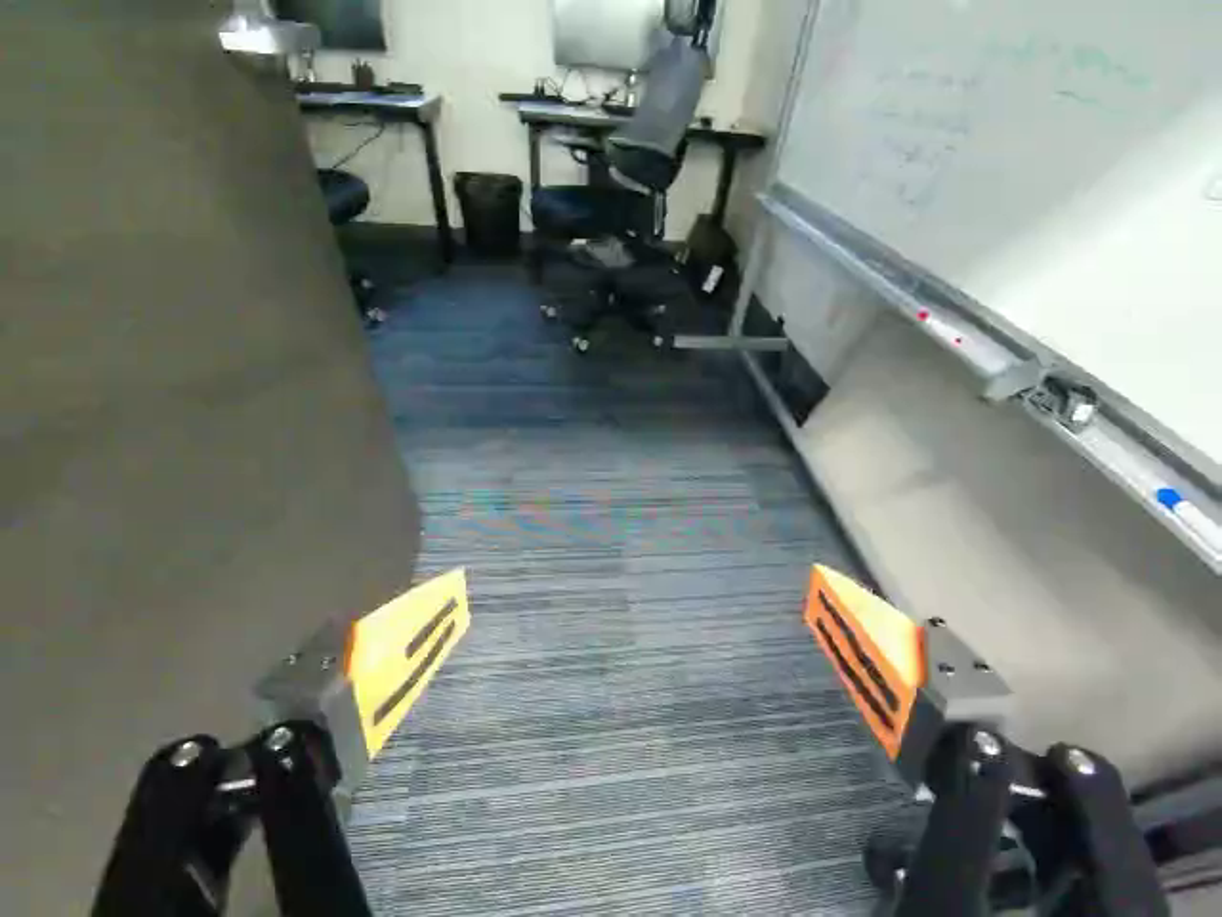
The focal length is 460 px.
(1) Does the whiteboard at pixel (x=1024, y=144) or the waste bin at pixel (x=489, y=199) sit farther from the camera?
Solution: The waste bin
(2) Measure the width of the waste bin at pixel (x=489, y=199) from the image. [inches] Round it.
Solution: 12 in
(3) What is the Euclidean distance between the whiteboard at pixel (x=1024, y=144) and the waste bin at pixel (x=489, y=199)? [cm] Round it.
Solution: 249 cm
